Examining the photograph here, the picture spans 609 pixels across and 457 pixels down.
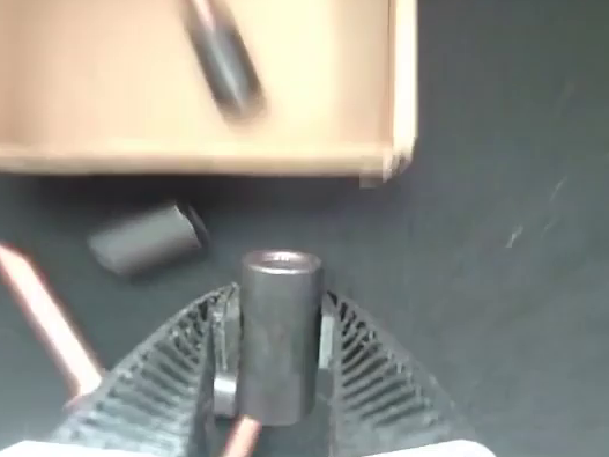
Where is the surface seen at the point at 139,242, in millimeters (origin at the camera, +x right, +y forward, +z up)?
(-58, 183, -5)

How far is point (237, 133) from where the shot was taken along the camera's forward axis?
183 millimetres

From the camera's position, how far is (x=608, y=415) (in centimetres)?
17.6

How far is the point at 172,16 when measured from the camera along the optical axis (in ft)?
0.600

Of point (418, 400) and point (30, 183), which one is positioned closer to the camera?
point (418, 400)

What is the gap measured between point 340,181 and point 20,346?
0.143m

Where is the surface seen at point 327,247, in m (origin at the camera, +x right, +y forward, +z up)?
(0.008, 0.185, -0.007)

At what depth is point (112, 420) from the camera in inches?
3.42

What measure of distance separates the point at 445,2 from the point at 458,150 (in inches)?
1.85

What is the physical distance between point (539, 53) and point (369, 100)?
0.179 ft

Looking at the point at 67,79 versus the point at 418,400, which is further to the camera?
the point at 67,79

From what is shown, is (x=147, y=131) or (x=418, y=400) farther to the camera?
(x=147, y=131)

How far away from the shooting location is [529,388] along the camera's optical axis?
179 mm

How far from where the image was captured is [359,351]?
112mm

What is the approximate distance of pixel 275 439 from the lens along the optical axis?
0.196m

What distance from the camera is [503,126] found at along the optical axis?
17.0 centimetres

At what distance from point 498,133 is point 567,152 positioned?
22 mm
